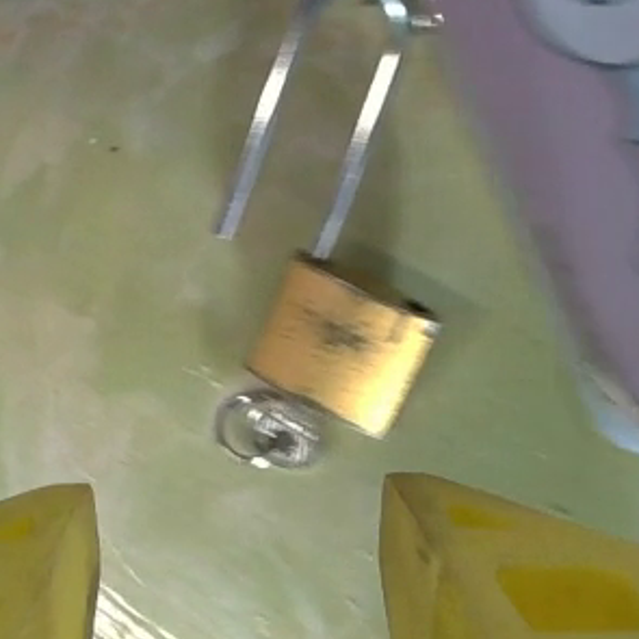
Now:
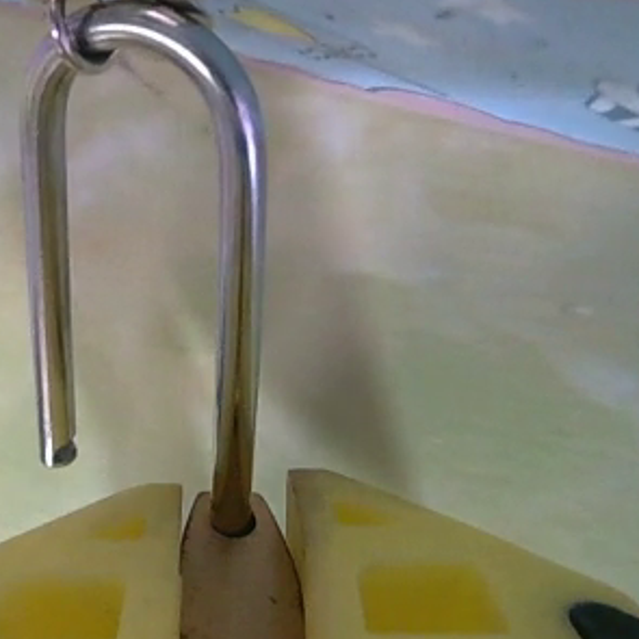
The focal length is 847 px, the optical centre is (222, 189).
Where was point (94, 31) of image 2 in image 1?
moved
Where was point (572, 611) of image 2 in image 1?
on the gripper
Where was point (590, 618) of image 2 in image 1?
on the gripper
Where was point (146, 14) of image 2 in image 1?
moved
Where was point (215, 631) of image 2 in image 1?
moved
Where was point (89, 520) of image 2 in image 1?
on the gripper
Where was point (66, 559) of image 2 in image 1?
on the gripper
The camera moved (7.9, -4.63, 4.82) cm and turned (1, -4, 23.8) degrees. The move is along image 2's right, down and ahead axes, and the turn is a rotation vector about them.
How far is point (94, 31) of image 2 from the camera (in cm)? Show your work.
Same point in image 1: it moved, so can't triangulate
Estimated depth ≈ 8.1 cm
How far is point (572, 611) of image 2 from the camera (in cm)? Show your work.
Same point in image 1: it moves with the camera, so can't triangulate
Estimated depth ≈ 6.2 cm
